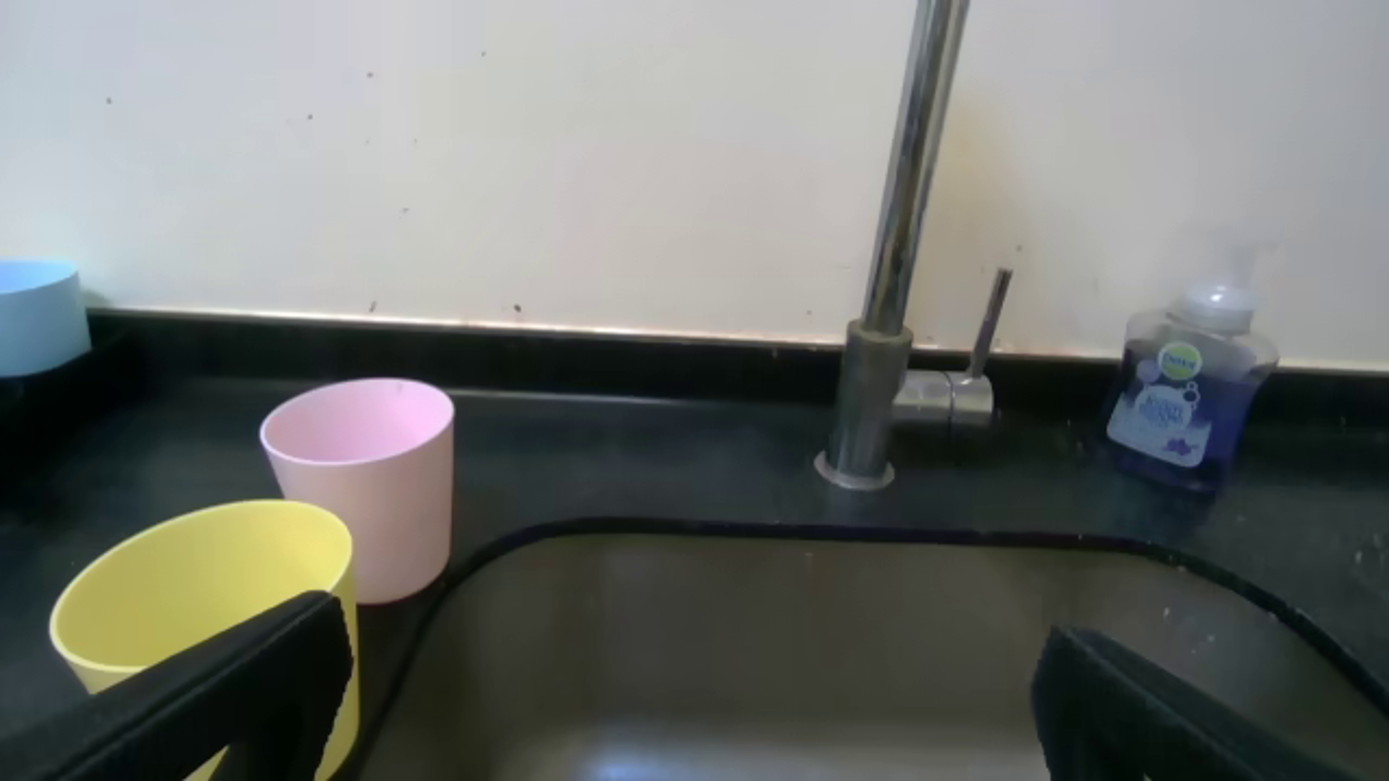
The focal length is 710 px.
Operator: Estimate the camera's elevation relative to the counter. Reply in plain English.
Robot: The camera is at 24.5cm.
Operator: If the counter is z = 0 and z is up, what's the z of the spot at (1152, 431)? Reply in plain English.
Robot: Its height is 3.3cm.
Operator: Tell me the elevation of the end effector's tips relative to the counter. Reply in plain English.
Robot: The tips are 17.0cm up.
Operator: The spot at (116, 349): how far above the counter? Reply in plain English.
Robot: Its height is 3.7cm.
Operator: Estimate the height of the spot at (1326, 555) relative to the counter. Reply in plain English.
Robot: It's 0.0cm up.
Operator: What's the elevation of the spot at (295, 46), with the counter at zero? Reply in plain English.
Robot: It's 22.6cm up.
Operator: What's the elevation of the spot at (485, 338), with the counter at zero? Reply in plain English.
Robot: Its height is 4.2cm.
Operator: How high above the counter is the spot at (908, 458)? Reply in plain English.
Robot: It's 0.0cm up.
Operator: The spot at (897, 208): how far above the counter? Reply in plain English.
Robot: It's 16.8cm up.
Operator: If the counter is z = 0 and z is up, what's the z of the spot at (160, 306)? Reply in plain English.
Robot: It's 5.3cm up.
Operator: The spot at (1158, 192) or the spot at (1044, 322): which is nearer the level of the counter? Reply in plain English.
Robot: It's the spot at (1044, 322).
